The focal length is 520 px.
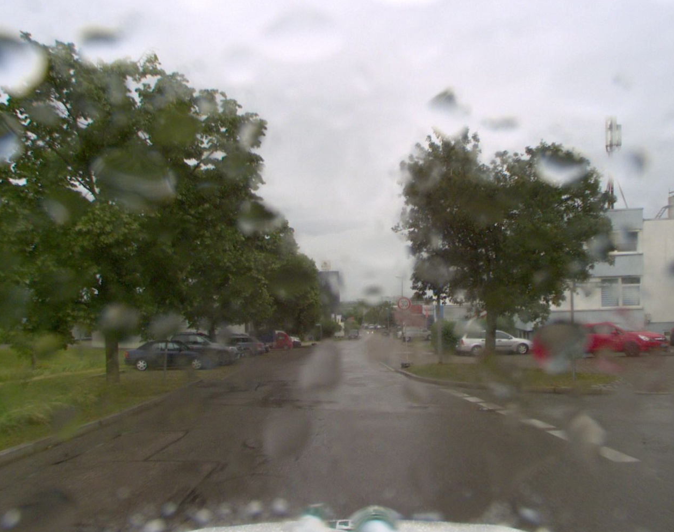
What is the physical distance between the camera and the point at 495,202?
1479 centimetres

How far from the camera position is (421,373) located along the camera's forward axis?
16.9m

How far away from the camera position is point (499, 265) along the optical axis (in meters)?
14.5

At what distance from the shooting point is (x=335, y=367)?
22.7 meters

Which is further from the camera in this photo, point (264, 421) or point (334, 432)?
point (264, 421)

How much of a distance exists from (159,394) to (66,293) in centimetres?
337

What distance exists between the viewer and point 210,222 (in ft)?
46.7

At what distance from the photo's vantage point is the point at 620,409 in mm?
8529

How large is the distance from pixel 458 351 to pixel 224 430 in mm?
26477

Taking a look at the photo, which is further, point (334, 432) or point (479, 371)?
point (479, 371)

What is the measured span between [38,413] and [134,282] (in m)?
4.71

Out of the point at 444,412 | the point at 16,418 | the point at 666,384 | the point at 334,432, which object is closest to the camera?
the point at 334,432

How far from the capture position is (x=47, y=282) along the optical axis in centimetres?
1075

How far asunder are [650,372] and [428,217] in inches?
287

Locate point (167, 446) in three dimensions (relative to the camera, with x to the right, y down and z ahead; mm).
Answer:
(-2198, 2320, 6564)

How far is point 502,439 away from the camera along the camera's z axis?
21.4 feet

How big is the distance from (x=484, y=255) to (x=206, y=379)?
10.7m

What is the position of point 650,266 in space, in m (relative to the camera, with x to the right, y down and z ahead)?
(19.01, 0.08, 31.60)

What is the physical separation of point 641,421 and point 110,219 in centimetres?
1092

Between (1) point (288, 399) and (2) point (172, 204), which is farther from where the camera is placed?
(2) point (172, 204)

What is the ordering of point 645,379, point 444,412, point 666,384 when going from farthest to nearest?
point 645,379, point 666,384, point 444,412

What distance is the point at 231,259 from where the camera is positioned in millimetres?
27691

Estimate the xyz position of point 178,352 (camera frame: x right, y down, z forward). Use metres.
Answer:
(-7.35, 3.99, 23.86)
